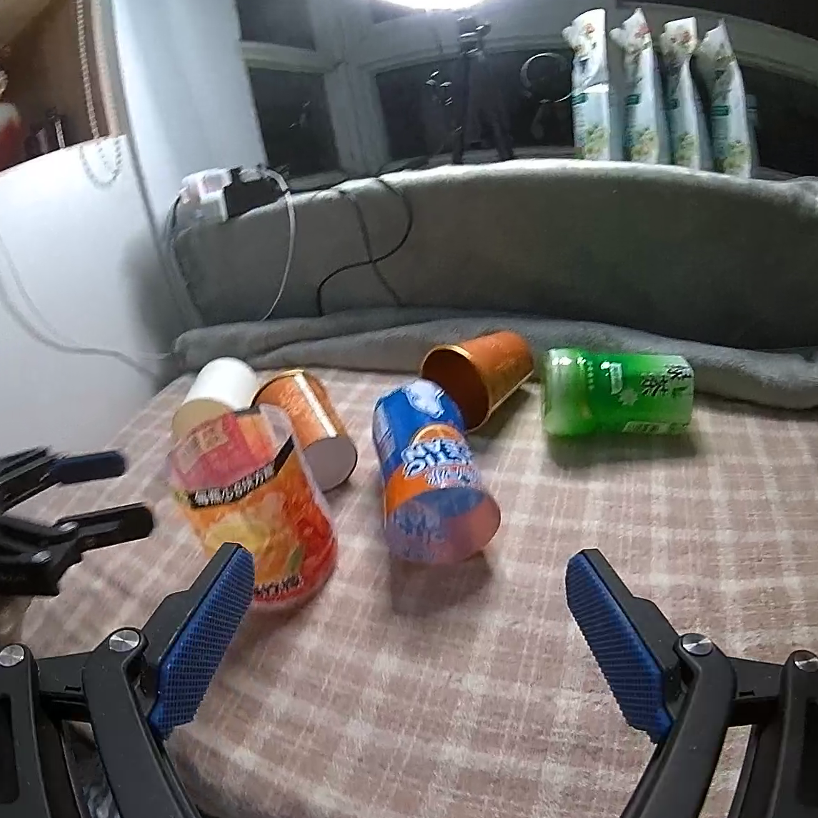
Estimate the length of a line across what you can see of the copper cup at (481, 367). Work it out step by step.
Real size ≈ 5.8 cm
Edge pixels: (460, 343), (507, 397)
Size in pixels = √((507 - 460)² + (397 - 343)²) = 72 px
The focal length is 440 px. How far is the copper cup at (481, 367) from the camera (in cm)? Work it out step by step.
Depth = focal length · real size / size in pixels = 440 · 5.8 / 72 = 35.4 cm
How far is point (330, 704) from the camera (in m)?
0.191
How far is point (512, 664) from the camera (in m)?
0.195
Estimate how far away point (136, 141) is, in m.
0.464
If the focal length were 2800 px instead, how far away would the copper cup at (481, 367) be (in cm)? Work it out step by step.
Depth = focal length · real size / size in pixels = 2800 · 5.8 / 72 = 225.6 cm
